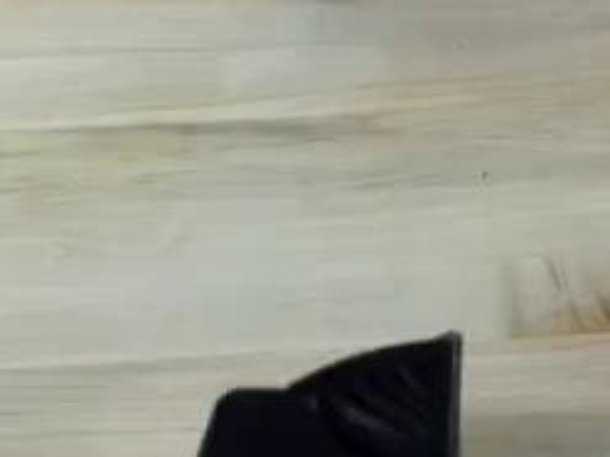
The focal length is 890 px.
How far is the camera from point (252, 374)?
50.0cm

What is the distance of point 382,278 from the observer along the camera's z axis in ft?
1.66

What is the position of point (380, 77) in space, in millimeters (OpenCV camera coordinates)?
(46, -90, 542)

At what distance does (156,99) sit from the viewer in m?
0.56

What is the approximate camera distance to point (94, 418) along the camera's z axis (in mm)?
508

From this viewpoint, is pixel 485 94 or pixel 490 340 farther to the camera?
pixel 485 94

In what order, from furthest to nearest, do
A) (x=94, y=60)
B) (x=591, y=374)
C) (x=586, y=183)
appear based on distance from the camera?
(x=94, y=60) → (x=586, y=183) → (x=591, y=374)

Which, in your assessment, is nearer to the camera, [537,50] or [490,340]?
[490,340]

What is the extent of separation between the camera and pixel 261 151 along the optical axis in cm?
53.9

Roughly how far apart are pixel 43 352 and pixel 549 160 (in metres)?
0.30

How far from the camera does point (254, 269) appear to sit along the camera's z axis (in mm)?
519

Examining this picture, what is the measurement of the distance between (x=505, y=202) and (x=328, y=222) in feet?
0.34

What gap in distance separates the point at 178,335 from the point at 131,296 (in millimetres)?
35

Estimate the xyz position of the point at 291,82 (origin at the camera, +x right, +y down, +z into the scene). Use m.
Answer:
(-0.006, -0.086, 0.549)

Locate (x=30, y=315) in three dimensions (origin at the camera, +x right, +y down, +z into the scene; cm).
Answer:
(-14.9, 4.9, 52.9)

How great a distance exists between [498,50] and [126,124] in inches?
8.79

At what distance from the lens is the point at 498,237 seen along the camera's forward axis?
504 millimetres

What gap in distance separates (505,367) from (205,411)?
166 mm

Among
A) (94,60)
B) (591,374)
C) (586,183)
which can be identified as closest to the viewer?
(591,374)

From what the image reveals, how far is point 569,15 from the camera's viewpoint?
537 millimetres

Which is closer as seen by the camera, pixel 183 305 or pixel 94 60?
pixel 183 305

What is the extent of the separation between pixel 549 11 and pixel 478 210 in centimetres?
13.5

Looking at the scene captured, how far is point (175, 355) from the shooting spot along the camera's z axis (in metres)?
0.51
